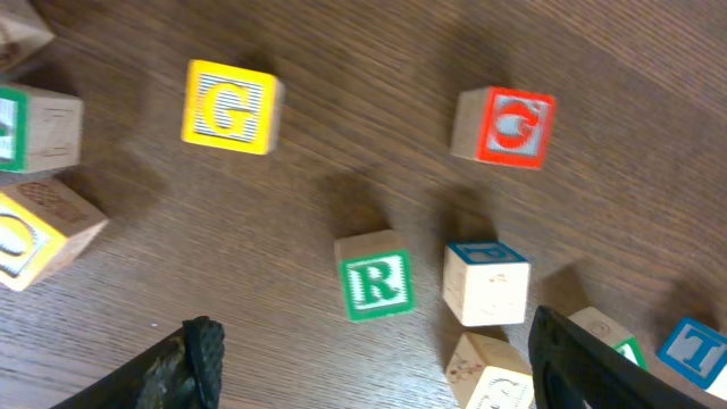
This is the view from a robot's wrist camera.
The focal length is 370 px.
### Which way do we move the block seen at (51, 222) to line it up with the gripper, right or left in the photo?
right

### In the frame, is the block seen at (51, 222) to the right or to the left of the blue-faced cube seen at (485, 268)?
left

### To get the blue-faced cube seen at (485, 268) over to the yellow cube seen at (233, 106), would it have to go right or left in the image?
left

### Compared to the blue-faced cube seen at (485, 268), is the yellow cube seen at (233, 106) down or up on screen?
up

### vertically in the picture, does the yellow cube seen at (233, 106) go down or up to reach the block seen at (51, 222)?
down

